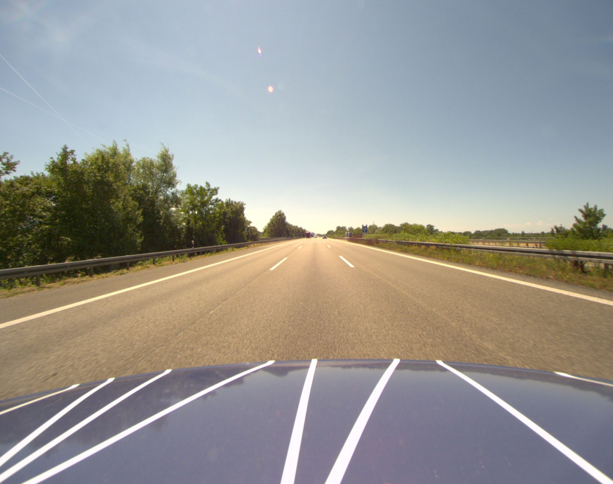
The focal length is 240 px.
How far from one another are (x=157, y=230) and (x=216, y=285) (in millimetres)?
17063

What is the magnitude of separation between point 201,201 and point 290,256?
17408 mm

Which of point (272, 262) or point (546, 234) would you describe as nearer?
point (272, 262)

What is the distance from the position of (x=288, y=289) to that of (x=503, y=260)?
9.15 meters

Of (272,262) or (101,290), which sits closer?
(101,290)

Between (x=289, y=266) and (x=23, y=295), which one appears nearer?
(x=23, y=295)

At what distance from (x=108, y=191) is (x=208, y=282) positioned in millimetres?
9749

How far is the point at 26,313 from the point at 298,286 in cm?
671

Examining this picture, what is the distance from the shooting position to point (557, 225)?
30.7 meters

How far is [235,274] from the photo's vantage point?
10930 millimetres

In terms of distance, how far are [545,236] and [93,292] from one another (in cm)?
4592

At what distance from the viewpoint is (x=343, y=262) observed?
46.5ft

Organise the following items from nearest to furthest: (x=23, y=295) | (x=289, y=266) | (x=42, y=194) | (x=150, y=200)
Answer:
(x=23, y=295) → (x=289, y=266) → (x=42, y=194) → (x=150, y=200)

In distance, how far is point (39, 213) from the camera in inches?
476

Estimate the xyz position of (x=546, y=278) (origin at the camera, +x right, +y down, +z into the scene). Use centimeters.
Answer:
(734, 111, 715)

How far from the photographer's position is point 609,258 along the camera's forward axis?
20.9 feet

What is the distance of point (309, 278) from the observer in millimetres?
9339

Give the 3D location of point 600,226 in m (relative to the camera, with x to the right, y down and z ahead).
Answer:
(35.14, -1.84, 27.65)

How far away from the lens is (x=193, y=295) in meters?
7.32

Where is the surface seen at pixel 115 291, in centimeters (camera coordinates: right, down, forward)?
(-635, 164, 837)

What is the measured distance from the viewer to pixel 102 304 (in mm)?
6630

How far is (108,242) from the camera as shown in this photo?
14.9 metres

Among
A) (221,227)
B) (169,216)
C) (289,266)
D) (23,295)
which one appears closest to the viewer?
(23,295)
